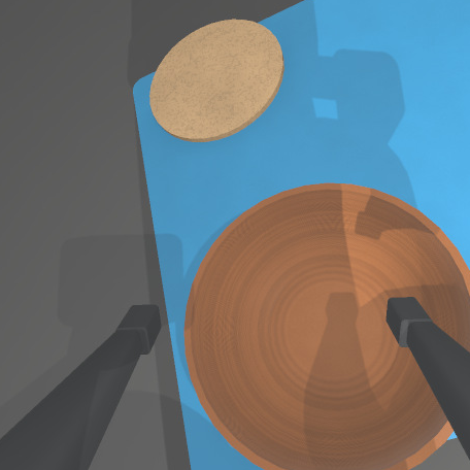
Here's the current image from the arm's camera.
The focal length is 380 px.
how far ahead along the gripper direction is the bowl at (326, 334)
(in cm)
Around 3.9 centimeters

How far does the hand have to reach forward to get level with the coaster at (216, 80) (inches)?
Around 6.3 inches

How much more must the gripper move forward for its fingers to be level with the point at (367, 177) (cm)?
Around 8.9 centimeters

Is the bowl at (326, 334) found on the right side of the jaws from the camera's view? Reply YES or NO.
YES

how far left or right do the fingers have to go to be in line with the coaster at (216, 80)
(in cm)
3.5 centimeters left

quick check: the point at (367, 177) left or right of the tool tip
Right

